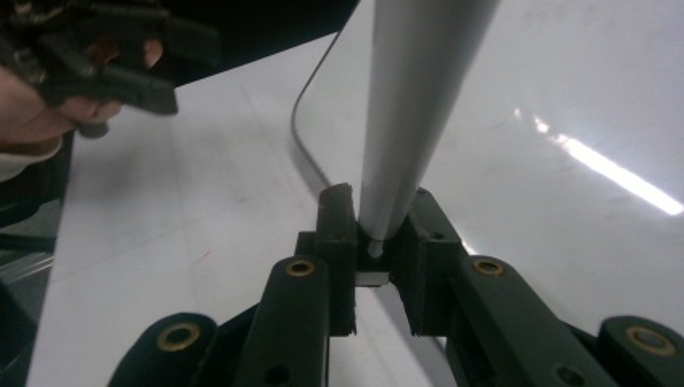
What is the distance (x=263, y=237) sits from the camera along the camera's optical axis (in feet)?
0.859

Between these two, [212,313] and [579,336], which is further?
[212,313]

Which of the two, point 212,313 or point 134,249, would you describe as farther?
point 134,249

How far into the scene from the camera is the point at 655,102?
0.414 ft

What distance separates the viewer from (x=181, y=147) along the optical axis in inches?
14.10

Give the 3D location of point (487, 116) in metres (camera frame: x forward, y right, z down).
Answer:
(0.172, 0.072, -0.037)

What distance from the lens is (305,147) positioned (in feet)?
0.904

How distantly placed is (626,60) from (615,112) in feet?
0.070

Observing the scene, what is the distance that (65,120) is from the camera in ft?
0.857

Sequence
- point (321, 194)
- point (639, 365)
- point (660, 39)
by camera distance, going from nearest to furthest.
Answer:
point (639, 365) → point (321, 194) → point (660, 39)

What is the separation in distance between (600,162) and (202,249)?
24.9cm

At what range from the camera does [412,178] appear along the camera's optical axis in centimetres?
6.3

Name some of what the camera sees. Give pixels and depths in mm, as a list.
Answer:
- marker [412,113]: 48 mm
- whiteboard [565,121]: 146 mm

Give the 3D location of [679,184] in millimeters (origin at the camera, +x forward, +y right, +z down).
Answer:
(116, 113, -3)

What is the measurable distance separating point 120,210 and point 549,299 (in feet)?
1.072

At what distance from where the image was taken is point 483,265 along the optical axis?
73mm

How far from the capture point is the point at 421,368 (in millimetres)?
184

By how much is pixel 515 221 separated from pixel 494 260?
8.8cm
